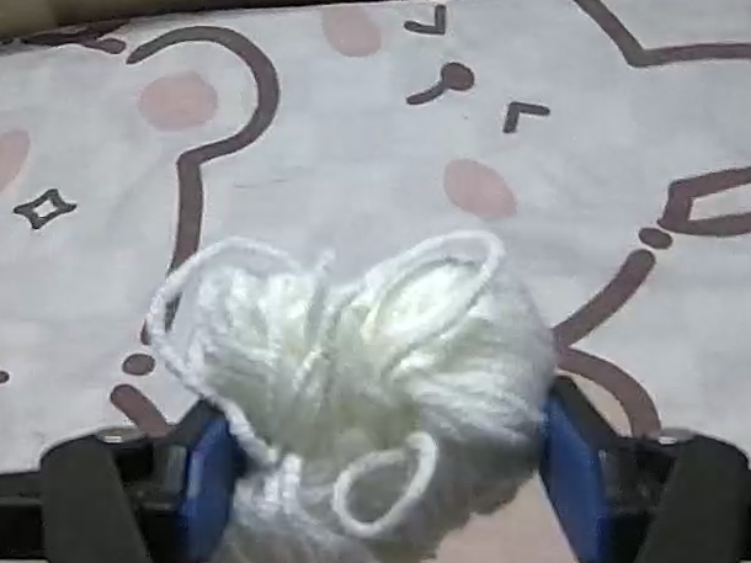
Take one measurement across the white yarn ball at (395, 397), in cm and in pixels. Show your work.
Real span ≈ 4.5 cm
Edge pixels: (237, 441), (553, 355)
Span in pixels = √((553 - 237)² + (441 - 355)²) = 327 px
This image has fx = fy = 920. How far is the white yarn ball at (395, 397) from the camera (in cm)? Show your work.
Distance from the camera = focal length × real span / span in pixels = 920 × 4.5 / 327 = 12.7 cm
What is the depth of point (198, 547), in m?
0.100
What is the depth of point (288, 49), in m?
0.499
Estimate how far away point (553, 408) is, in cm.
12.1
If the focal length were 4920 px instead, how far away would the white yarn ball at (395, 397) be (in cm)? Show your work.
Distance from the camera = focal length × real span / span in pixels = 4920 × 4.5 / 327 = 67.7 cm
